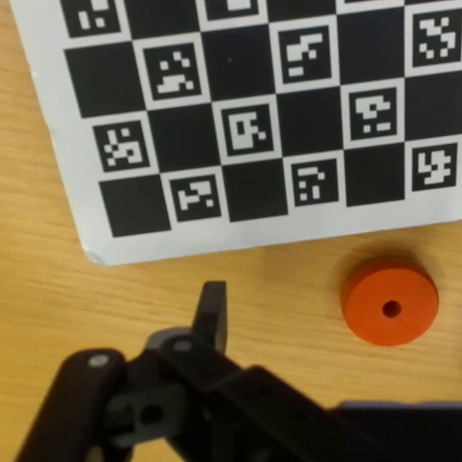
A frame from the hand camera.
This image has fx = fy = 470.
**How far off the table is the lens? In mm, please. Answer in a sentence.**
The camera is 165 mm above the table.

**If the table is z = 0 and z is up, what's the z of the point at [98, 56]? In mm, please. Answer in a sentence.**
Measured up from the table, the point at [98, 56] is at 19 mm.

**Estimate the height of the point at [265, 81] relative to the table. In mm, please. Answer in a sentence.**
Relative to the table, the height of the point at [265, 81] is 16 mm.

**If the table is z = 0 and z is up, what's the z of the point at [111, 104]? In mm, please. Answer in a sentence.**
Measured up from the table, the point at [111, 104] is at 20 mm.

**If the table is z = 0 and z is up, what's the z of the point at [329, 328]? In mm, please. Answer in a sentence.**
Relative to the table, the height of the point at [329, 328] is 0 mm.

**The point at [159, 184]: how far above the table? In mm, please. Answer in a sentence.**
The point at [159, 184] is 19 mm above the table.

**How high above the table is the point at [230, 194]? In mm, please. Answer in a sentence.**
Measured up from the table, the point at [230, 194] is at 18 mm.

